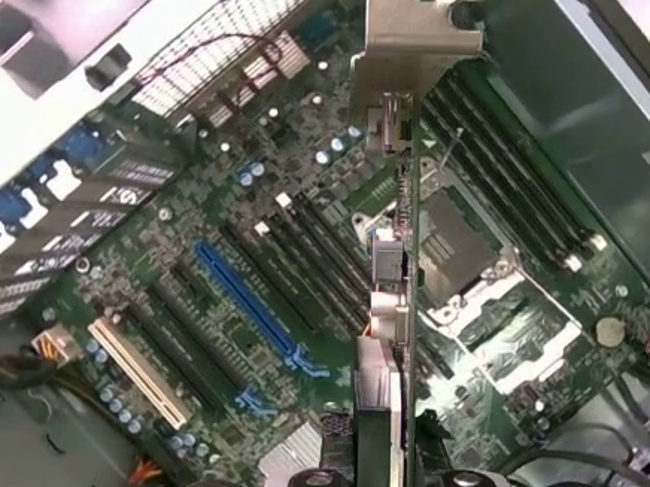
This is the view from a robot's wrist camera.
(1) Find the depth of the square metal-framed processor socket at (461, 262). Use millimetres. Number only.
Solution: 373
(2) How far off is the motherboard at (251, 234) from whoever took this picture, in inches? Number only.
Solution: 14.9
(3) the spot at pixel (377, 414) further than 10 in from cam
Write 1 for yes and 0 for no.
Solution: 0
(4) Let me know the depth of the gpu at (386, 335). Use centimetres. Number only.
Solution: 15.7
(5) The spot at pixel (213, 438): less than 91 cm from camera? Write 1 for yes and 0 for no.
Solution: 1
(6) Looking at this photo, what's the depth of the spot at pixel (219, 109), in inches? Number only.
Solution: 14.2
